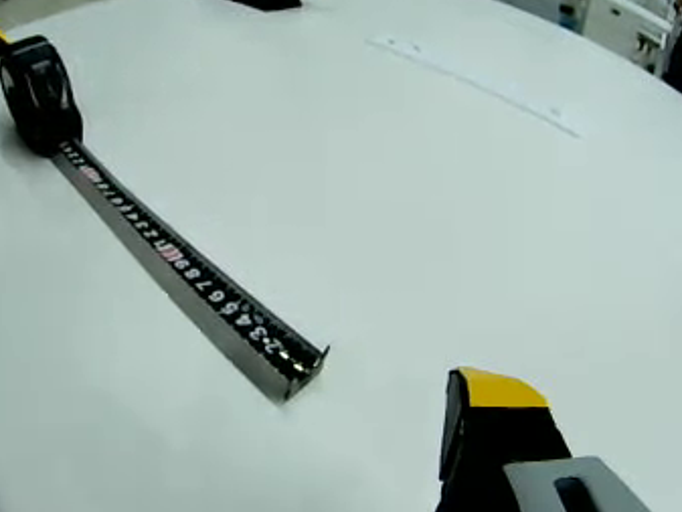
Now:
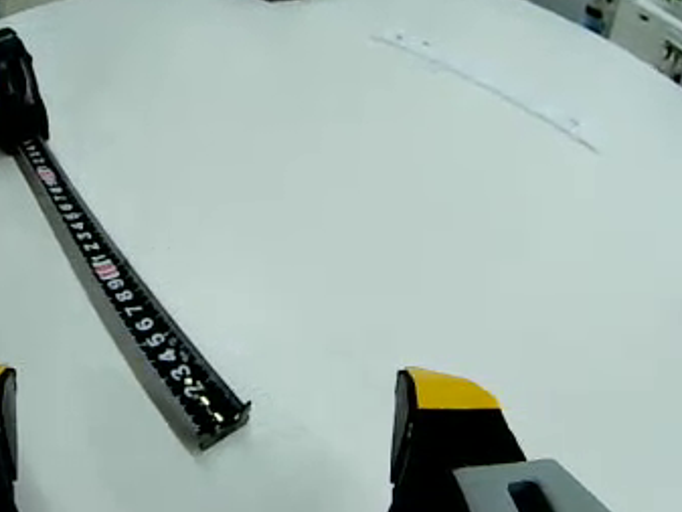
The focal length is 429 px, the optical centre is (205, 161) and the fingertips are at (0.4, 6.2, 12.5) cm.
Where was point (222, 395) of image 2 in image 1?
[300, 348]
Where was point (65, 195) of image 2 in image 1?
[113, 190]
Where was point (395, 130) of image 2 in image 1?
[400, 124]
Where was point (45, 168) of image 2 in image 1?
[87, 168]
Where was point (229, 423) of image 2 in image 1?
[307, 373]
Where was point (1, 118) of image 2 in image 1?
[36, 121]
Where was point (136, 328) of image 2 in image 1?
[210, 300]
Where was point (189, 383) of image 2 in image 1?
[266, 342]
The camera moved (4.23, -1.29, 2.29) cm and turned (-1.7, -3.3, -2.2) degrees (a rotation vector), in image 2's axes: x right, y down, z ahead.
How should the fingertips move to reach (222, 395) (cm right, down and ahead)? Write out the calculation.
In image 1: (300, 348)
Lens distortion: noticeable, but triangulation still works here
With the camera's turn undone = (300, 348) rotated by (1.7, 3.3, 2.2) degrees = (318, 339)
Shift in x = 318 − 222 = 96 px
Pixels from centre = 318 − 205 = 113 px
Depth = (focal length × move right − pixels from centre × move ahead) ÷ shift = (429 × 4.23 − 113 × 2.29) ÷ 96 = (1814.67 − 258.77) ÷ 96 = 1555.9 ÷ 96 = 16.2 cm
Right of the camera ≈ 0.7 cm
Down from the camera ≈ 9.9 cm
Offset = (right, down, depth) − fingertips = (0.7, 9.9, 16.2) − (0.4, 6.2, 12.5) = (0.3, 3.7, 3.7) cm
Between the fingers? no
